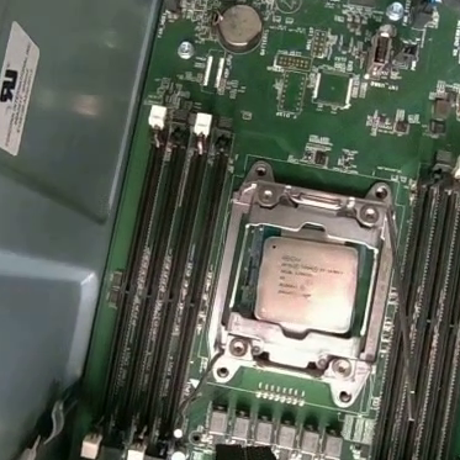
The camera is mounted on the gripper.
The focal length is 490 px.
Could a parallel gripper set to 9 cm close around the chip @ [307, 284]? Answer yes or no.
yes
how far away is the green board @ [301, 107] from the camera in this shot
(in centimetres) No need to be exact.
23 cm
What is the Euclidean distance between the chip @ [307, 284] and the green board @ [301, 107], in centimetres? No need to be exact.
8 cm
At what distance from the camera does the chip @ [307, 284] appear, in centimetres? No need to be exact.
21 cm
